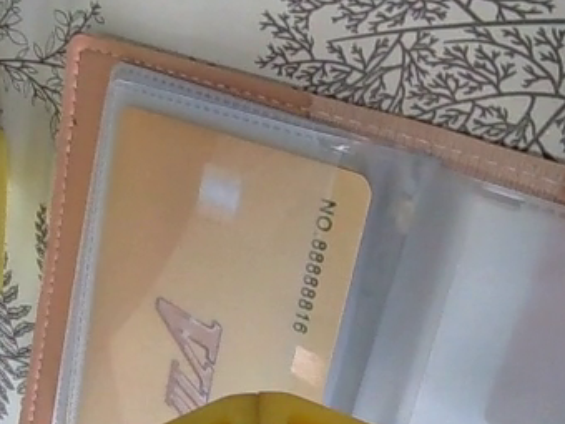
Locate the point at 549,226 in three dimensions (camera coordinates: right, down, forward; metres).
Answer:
(0.042, 0.002, 0.105)

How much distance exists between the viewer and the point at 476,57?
10.6 cm

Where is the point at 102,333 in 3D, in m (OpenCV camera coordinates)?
(-0.043, 0.029, 0.153)

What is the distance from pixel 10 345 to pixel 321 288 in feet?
0.31

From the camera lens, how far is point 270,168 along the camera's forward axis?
12.6 centimetres

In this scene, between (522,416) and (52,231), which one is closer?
(522,416)

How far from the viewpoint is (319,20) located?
0.384ft

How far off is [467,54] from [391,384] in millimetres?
60

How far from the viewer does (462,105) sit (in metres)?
0.11

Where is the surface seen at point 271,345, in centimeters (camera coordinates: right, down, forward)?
(-0.2, 2.7, 13.3)

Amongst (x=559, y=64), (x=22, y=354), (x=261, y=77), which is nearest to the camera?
(x=559, y=64)

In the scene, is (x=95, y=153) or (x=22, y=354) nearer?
(x=95, y=153)

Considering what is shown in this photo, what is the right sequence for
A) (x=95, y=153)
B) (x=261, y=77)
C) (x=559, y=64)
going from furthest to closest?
(x=95, y=153) > (x=261, y=77) > (x=559, y=64)

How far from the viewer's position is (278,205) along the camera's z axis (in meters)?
0.13

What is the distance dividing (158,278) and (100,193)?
24 mm

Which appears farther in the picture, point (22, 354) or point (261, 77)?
point (22, 354)

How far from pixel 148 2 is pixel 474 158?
7.4 centimetres

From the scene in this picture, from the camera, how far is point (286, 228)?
127mm

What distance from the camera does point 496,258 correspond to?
0.11m

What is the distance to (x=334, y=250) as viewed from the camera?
0.402ft

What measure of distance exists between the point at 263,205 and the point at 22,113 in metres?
0.07

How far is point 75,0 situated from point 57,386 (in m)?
0.10

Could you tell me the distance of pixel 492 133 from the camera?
4.20 inches
